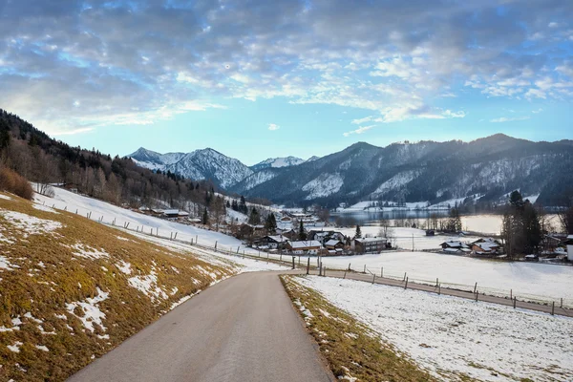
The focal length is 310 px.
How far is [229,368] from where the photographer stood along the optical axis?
31.4 ft

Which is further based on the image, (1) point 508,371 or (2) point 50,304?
(1) point 508,371

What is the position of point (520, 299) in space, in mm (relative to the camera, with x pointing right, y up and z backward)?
(29808, -13781, -39438)

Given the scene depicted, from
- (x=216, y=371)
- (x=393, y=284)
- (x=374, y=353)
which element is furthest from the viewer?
(x=393, y=284)

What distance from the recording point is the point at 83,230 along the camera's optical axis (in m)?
21.0

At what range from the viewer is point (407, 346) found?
16.2m

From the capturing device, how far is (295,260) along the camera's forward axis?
75312 millimetres

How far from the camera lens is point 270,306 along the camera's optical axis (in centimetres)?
1919

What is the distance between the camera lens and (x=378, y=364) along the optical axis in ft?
38.0

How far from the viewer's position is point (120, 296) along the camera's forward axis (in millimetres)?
14484

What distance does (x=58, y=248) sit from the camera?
49.5ft

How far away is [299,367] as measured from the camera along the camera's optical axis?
394 inches

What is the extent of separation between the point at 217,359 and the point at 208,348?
3.69ft

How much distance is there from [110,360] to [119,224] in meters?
74.5

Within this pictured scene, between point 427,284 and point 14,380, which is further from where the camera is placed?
point 427,284

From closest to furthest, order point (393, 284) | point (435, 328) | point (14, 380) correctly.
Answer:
point (14, 380) < point (435, 328) < point (393, 284)

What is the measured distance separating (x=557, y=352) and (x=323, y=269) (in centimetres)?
3763

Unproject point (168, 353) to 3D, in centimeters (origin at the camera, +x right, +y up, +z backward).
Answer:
(-399, -550, -1048)

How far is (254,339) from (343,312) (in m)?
10.6

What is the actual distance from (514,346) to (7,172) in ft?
191

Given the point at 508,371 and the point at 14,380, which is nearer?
the point at 14,380

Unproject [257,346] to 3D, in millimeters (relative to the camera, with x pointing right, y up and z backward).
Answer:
(-1096, -5839, -11672)

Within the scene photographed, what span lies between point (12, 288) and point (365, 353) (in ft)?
42.0
